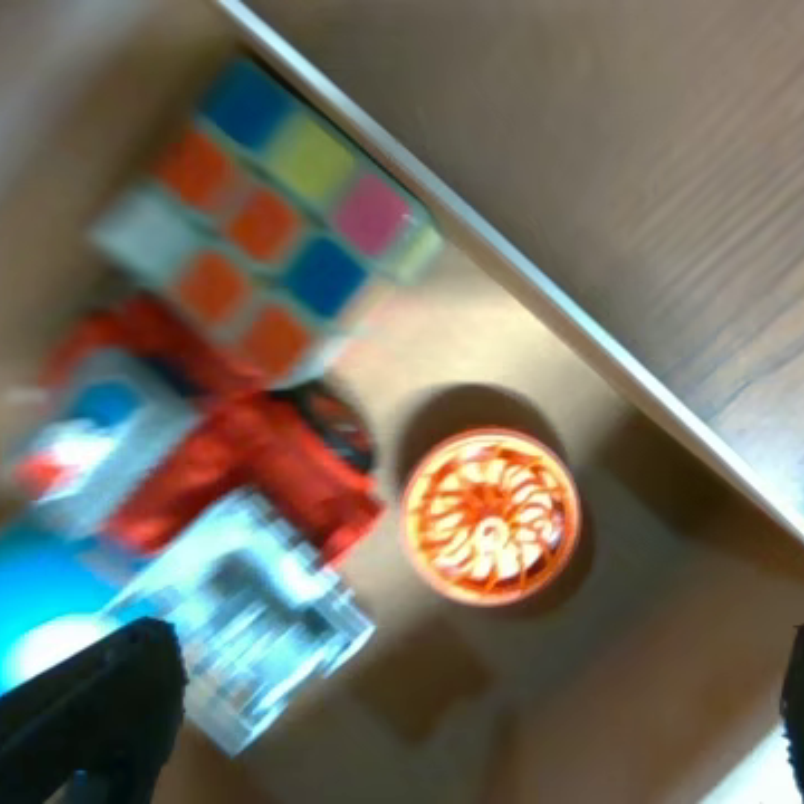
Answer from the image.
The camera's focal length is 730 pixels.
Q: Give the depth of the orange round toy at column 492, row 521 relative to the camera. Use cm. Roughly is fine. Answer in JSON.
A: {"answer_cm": 21}
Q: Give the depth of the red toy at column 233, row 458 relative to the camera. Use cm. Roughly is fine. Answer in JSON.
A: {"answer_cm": 17}
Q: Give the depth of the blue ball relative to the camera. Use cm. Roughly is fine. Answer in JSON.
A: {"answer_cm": 18}
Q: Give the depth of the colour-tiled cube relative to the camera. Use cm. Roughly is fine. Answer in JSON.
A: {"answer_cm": 17}
